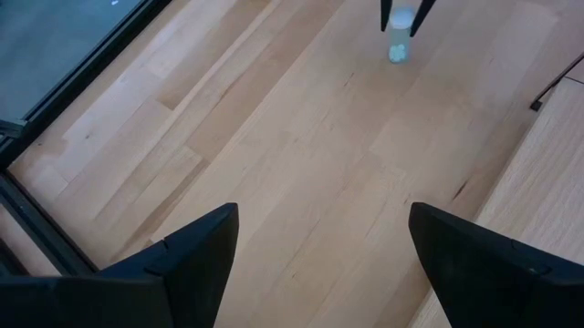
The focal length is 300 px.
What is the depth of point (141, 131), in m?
0.382
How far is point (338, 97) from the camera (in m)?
0.353
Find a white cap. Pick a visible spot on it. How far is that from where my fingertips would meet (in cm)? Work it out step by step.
Where the fingertips would meet: pixel (322, 218), depth ≈ 11.0 cm
White cap: pixel (402, 15), depth ≈ 30.4 cm
Ahead = object depth − fingertip depth = 30.4 − 11.0 = 19.4 cm
Right of the fingertips ≈ 10.2 cm
Down from the fingertips ≈ -17.7 cm
Straight-line distance = √(ahead² + right² + down²) = √(19.4² + 10.2² + (-17.7)²) = 28.2 cm
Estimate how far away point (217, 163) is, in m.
0.348
